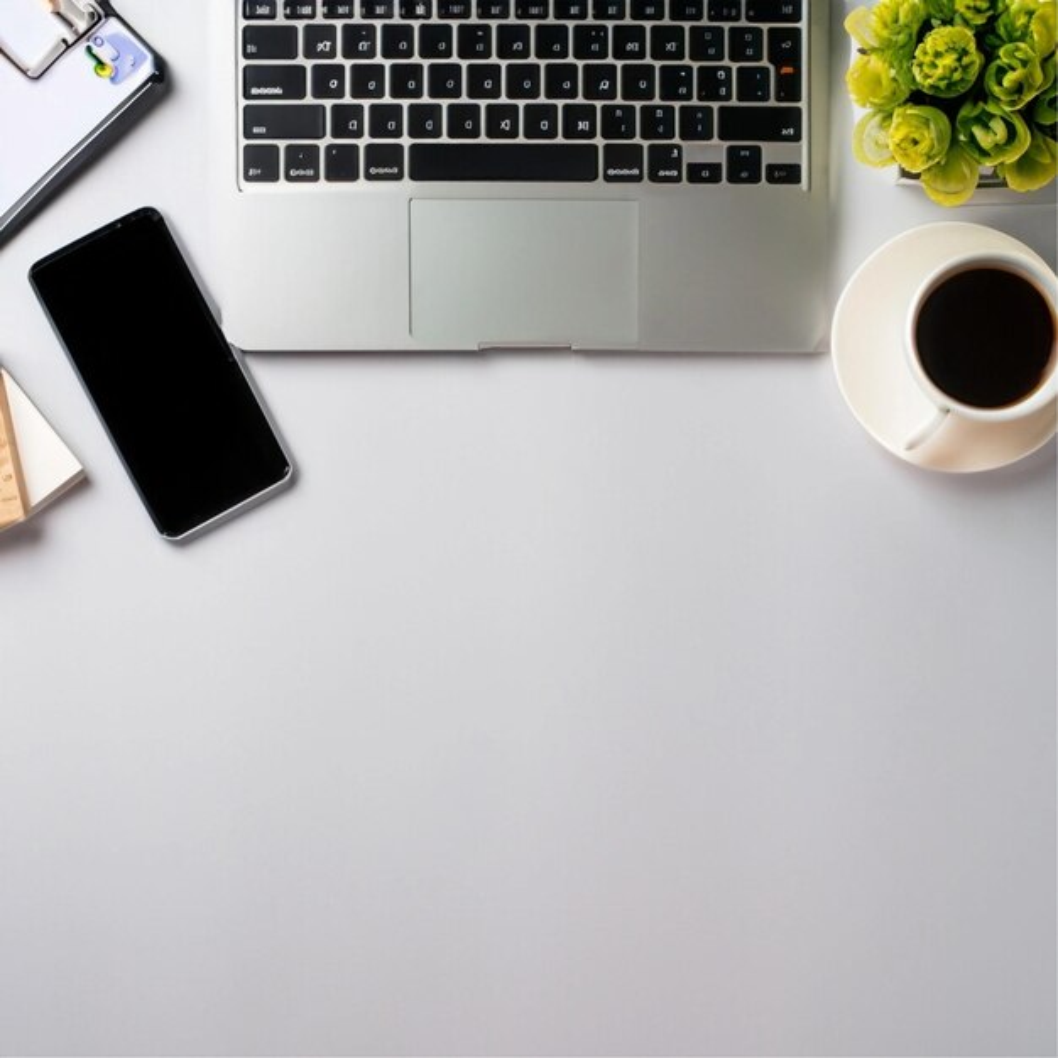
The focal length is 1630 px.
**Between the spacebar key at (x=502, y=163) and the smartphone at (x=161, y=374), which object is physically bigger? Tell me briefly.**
The smartphone, at its longest.

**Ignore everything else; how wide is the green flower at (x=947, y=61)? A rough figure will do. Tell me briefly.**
Something like 34 millimeters.

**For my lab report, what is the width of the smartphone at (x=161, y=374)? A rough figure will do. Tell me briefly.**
I'd estimate 75 millimeters.

